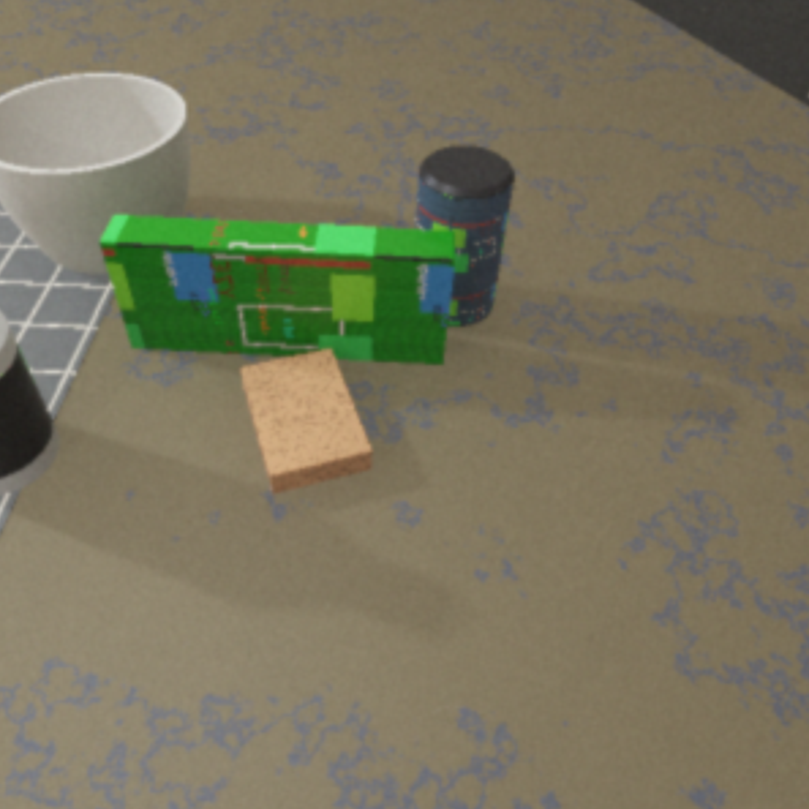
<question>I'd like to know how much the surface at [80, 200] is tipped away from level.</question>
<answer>85 deg.</answer>
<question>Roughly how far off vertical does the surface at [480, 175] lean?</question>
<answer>88 deg.</answer>
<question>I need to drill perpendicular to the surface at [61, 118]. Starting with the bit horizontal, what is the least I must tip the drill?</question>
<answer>6 deg.</answer>
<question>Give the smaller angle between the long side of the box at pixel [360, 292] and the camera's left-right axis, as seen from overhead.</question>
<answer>2 deg.</answer>
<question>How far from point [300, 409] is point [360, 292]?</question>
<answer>9 cm.</answer>
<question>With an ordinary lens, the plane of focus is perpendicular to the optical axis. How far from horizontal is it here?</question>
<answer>42 deg.</answer>
